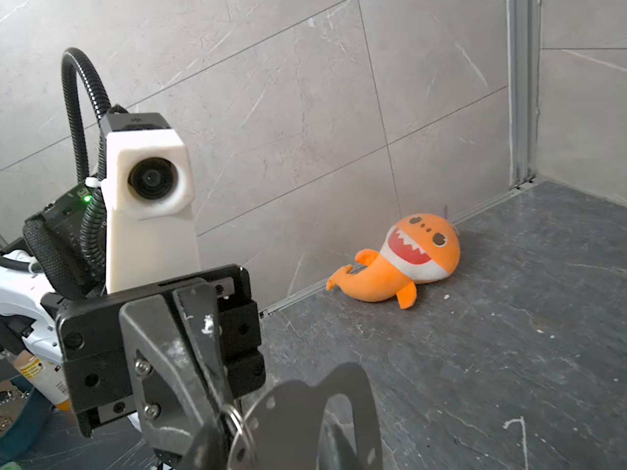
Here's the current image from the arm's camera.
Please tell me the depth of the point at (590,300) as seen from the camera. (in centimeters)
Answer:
That's 52.9 cm.
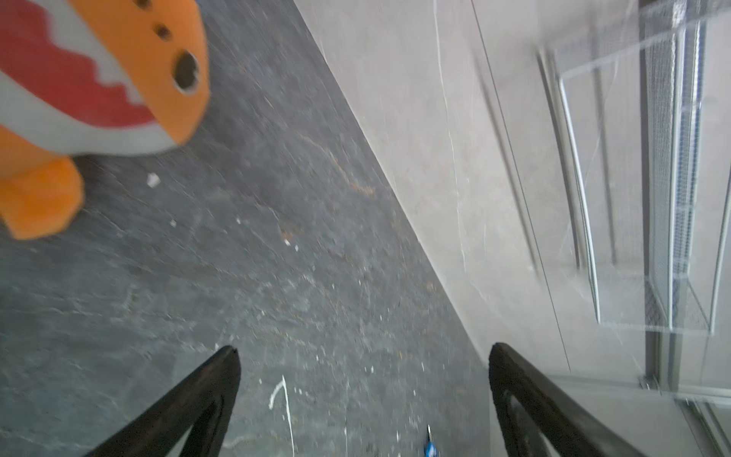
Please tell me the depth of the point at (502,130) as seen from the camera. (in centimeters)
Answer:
That's 43.0 cm.
